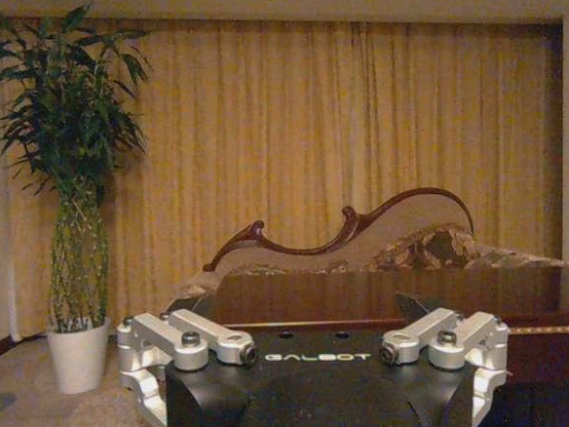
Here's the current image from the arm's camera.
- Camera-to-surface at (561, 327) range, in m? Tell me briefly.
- Depth: 0.79 m.
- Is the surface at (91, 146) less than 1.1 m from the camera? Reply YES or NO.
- NO
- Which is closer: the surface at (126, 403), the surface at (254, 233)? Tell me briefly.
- the surface at (126, 403)
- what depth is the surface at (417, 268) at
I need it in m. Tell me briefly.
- It's about 2.11 m away.
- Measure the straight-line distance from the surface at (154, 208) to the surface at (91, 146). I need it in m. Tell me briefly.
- Looks like 0.78 m.
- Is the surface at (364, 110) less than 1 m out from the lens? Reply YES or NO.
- NO
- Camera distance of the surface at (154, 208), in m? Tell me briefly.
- 2.83 m or so.
